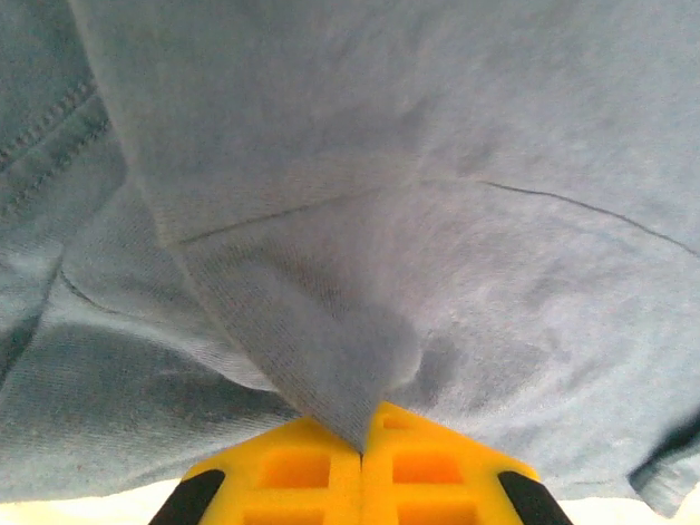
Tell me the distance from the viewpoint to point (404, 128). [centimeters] The camera is 9.0 centimeters from point (404, 128).
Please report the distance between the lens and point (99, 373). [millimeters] That's 101 millimeters.
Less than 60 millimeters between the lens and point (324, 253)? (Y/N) N
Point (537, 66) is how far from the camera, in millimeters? It's 92 millimeters away.
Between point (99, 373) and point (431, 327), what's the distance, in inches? It's about 3.2 inches.
